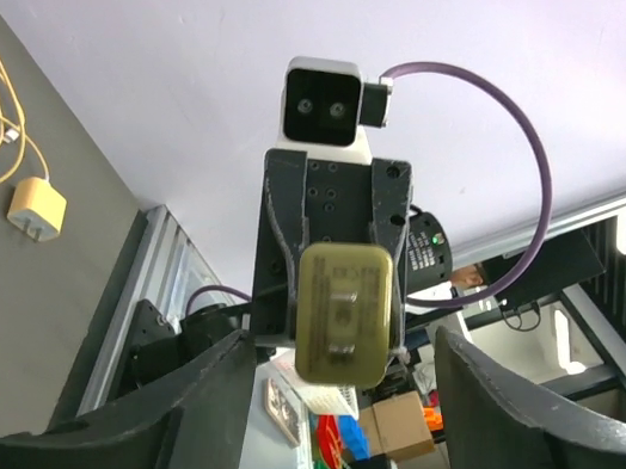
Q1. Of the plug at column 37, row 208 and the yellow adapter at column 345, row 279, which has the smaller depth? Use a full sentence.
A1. In this photo, of the plug at column 37, row 208 and the yellow adapter at column 345, row 279, the one closer to the camera is the yellow adapter.

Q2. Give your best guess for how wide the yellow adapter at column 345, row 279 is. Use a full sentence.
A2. The physical width of the yellow adapter at column 345, row 279 comes out to 2.6 cm.

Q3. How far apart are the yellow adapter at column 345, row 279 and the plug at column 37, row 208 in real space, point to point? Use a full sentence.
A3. Taking depth into account, the yellow adapter at column 345, row 279 and the plug at column 37, row 208 are 40.9 cm apart.

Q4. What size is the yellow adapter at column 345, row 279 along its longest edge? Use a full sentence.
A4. End to end, the yellow adapter at column 345, row 279 spans about 4.0 cm.

